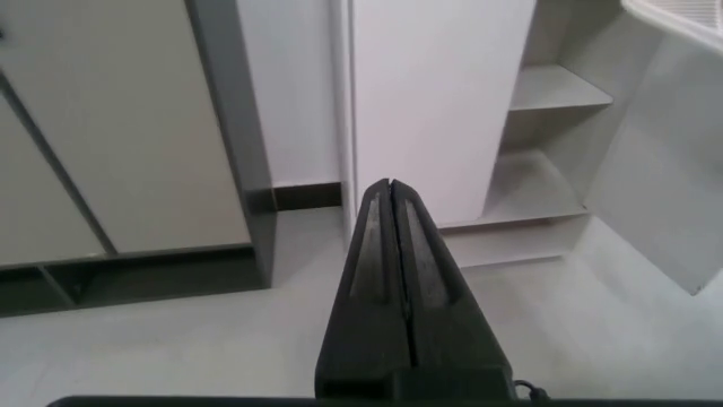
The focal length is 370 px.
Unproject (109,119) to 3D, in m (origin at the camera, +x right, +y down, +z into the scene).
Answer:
(-0.360, -0.128, 0.523)

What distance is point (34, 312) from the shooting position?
0.752 meters

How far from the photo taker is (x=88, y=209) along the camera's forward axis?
613 mm

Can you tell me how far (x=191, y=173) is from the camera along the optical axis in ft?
1.959

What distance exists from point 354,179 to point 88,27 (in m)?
0.417

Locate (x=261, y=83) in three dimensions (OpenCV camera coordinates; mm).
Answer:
(-213, -271, 795)

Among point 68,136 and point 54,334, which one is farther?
point 54,334

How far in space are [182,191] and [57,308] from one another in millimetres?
426

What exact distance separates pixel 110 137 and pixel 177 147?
9.3cm

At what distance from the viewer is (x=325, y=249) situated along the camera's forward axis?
895 millimetres

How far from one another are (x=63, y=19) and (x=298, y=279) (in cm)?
58.8

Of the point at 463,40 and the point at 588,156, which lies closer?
the point at 463,40

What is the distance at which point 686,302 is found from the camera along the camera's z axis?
0.777 m

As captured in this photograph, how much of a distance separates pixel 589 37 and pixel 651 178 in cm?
31.0

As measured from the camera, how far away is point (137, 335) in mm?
722

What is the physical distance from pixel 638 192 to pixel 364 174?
507mm

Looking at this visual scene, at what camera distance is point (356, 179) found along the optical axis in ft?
2.124

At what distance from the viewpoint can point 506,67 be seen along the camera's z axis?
1.799 feet

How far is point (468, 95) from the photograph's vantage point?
57.0 centimetres

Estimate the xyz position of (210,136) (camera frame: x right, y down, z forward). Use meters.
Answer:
(-0.229, -0.111, 0.562)

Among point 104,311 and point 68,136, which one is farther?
point 104,311
